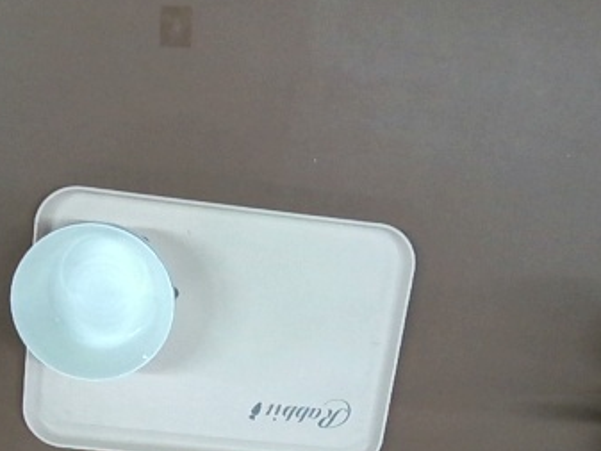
1. 0.2 metres wide hole, the light blue cup near (93, 291) pass or not
Yes.
